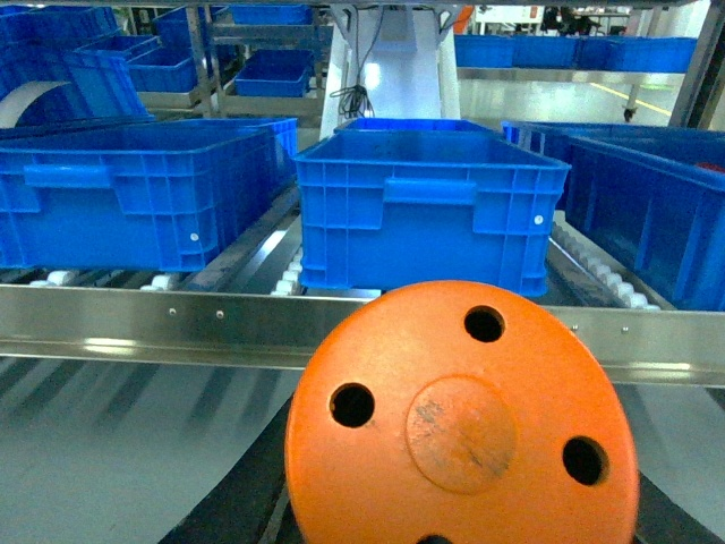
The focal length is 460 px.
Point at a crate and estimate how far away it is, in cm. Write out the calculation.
Location: (403, 209)
Endpoints: (302, 207), (552, 215)
Apparent span = √((552 - 302)² + (215 - 207)²) = 250 px
True span ≈ 29.2 cm
Distance = focal length · true span / apparent span = 460 · 29.2 / 250 = 53.7 cm
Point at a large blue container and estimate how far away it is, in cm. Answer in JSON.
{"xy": [150, 197], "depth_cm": 57.2}
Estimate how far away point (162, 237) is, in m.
0.598
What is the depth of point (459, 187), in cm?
50.0
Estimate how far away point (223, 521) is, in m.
0.066
